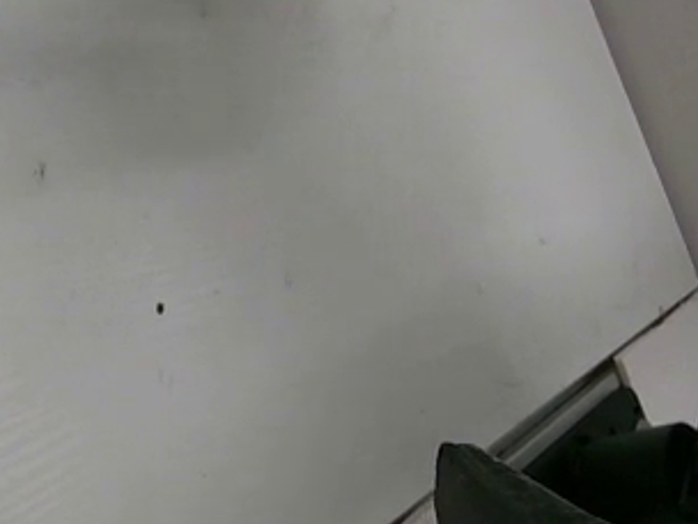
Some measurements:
3D distance between the spot at pixel (5, 442) and the spot at pixel (641, 424) ... 43.8 cm
the spot at pixel (538, 371) distance from viewpoint ... 52.6 cm
relative depth the spot at pixel (577, 58) wrt the spot at pixel (391, 65) ... 19.4 cm
camera range to the spot at pixel (148, 270) ... 33.6 cm
depth at the spot at pixel (262, 449) ... 34.9 cm
camera-to-spot at pixel (5, 442) distance ... 26.8 cm
the spot at pixel (641, 424) camera distance ... 59.0 cm
